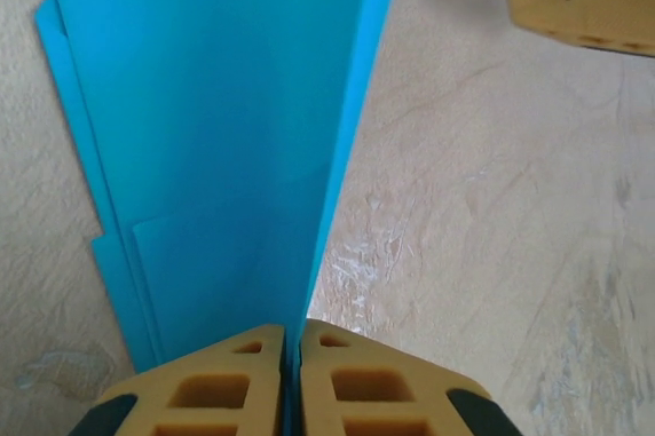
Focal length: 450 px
Determine if the end effector, advanced 4 cm along its pointing direction, would still be short of the paper plane seen at (221, 112).
=> Nope.
what's the side-to-side gap from the fingers to the paper plane seen at (221, 112)
(in centimetres) Digits only. Count right as positive.
=> -1.4
Looking through the gripper camera, what's the vertical distance between the gripper's aim line and the paper plane seen at (221, 112) (centimetres)? Digits only. Use signs: + is down.
=> -4.3
